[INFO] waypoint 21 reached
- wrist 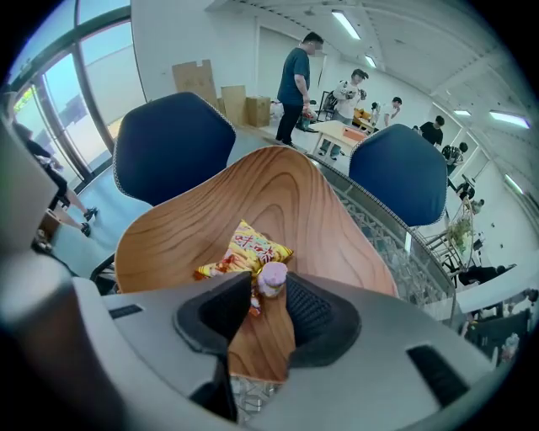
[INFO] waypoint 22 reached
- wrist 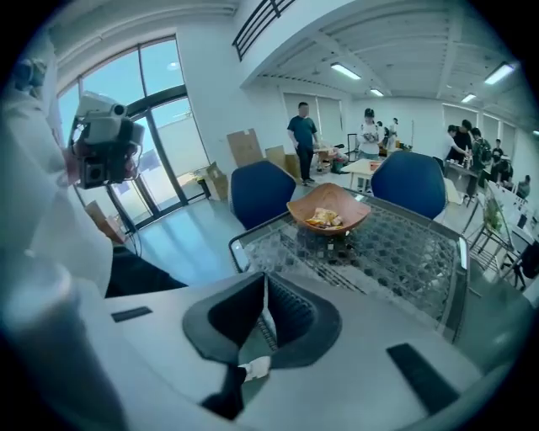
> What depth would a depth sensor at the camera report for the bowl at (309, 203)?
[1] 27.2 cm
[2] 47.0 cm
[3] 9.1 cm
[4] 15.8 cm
2
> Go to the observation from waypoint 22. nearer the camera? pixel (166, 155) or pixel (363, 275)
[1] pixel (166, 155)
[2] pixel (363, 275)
2
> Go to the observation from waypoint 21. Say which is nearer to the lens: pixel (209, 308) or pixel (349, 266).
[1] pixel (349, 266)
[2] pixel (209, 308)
2
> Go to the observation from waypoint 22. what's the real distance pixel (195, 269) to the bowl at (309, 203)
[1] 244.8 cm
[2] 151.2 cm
2
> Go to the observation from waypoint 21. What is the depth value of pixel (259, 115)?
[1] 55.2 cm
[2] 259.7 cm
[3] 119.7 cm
2
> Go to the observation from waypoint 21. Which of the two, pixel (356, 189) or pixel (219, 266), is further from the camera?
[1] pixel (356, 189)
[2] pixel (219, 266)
1
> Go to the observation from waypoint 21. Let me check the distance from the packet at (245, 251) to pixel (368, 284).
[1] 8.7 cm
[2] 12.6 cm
2
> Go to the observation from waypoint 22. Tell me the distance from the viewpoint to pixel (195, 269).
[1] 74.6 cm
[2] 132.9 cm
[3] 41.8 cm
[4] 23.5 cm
2
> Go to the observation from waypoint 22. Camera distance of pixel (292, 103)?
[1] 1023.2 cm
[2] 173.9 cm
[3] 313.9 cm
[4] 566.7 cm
3
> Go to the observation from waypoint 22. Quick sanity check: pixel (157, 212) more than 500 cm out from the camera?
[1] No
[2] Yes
1
